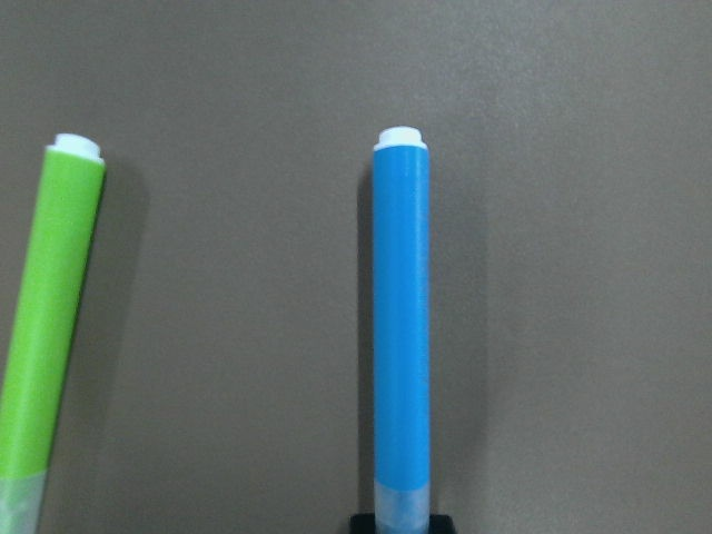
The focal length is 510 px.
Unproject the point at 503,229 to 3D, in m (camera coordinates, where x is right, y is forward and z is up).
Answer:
(0.045, 0.158, 0.011)

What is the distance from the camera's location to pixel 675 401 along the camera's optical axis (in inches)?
6.21

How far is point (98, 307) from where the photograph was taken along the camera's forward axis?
156 millimetres

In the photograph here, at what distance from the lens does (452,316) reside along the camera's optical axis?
0.158m

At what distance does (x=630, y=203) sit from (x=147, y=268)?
150 mm

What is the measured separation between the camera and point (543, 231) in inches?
6.24

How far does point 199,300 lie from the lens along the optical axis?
0.157 meters

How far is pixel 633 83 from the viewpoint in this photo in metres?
0.160

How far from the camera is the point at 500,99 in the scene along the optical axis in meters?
0.159

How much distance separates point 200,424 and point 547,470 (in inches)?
4.21

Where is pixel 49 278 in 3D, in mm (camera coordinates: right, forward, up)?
(-86, 144, -4)

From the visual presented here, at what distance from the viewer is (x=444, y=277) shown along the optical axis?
0.518 ft

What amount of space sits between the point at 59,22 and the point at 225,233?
8.3 centimetres

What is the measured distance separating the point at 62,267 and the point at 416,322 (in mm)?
101

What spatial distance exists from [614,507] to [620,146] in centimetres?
11.2

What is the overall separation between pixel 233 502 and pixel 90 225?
0.094 m

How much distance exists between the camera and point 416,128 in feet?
0.521

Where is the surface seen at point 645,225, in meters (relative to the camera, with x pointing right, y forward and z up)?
(0.090, 0.159, 0.012)
